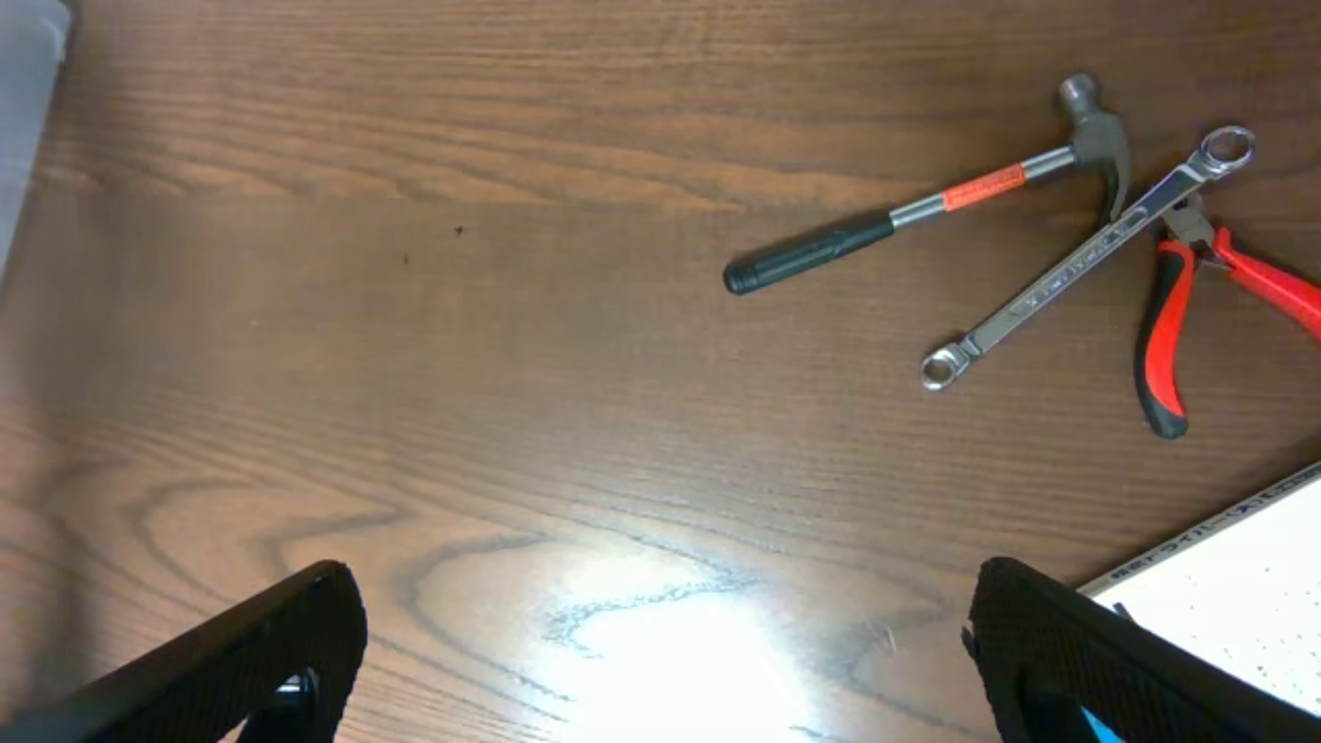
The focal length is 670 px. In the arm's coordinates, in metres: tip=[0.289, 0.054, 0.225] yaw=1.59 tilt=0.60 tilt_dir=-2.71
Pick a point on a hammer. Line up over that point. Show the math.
Hammer: at (1099, 147)
Where the gripper would land: (788, 495)
Offset right in the picture ≈ 0.137 m
Offset up in the picture ≈ 0.152 m
Picture right, in the arm's axes = (cos(yaw), sin(yaw)) = (cos(1.59), sin(1.59)) = (-0.019, 1.000)
Picture up, in the arm's axes = (-sin(yaw), cos(yaw)) = (-1.000, -0.019)
Move = offset right * picture right + offset up * picture up = 0.137 * (-0.019, 1.000) + 0.152 * (-1.000, -0.019) = (-0.155, 0.134) m
New position = tip + move = (0.289, 0.054) + (-0.155, 0.134) = (0.134, 0.188) m
Distance to move = sqrt((-0.155)^2 + 0.134^2) = 0.205 m
Lined up to begin with (within 0.02 m)? 0.205 >= 0.02, so no
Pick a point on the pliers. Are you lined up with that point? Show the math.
Pliers: at (1204, 244)
Where the gripper would land: (788, 495)
Offset right in the picture ≈ 0.173 m
Offset up in the picture ≈ 0.107 m
Picture right, in the arm's axes = (cos(yaw), sin(yaw)) = (cos(1.59), sin(1.59)) = (-0.019, 1.000)
Picture up, in the arm's axes = (-sin(yaw), cos(yaw)) = (-1.000, -0.019)
Move = offset right * picture right + offset up * picture up = 0.173 * (-0.019, 1.000) + 0.107 * (-1.000, -0.019) = (-0.110, 0.171) m
New position = tip + move = (0.289, 0.054) + (-0.110, 0.171) = (0.179, 0.225) m
Distance to move = sqrt((-0.110)^2 + 0.171^2) = 0.203 m
Lined up (within 0.02 m)? 0.203 >= 0.02, so no
